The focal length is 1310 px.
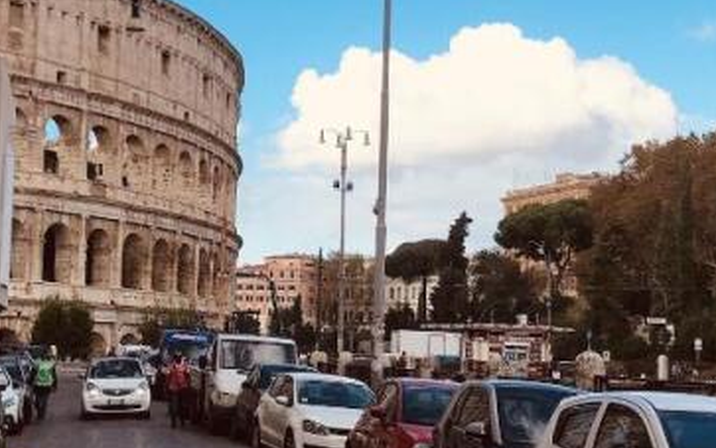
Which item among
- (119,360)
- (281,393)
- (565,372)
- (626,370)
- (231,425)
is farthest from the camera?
(626,370)

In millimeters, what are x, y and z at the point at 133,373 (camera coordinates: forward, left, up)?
(31885, 5532, -3689)

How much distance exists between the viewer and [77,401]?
4096 cm

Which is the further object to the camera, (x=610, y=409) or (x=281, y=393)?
(x=281, y=393)

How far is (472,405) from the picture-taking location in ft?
40.2

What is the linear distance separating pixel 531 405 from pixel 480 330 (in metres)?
49.4

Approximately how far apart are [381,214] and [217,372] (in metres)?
7.37

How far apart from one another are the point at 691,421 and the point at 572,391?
4.32 metres

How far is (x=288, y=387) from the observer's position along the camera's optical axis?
787 inches

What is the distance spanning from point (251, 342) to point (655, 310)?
55.7 meters

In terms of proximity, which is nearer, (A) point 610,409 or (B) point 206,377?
(A) point 610,409

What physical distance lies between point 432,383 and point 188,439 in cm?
1084

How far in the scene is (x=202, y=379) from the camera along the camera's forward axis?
28339 mm

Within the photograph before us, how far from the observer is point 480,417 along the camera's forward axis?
11994mm

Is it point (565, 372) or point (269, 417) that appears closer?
point (269, 417)

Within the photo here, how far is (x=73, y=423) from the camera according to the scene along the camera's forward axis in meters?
29.8

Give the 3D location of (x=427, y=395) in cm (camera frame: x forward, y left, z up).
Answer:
(1498, -79, -197)

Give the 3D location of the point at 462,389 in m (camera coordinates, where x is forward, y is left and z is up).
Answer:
(12.59, -1.00, -1.59)

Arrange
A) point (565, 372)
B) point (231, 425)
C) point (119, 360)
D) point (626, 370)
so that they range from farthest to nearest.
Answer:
point (626, 370)
point (565, 372)
point (119, 360)
point (231, 425)

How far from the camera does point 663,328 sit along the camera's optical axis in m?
69.0

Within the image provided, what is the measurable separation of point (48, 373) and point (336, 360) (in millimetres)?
19408

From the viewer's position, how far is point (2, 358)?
30196 mm

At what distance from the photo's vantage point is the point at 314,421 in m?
18.8
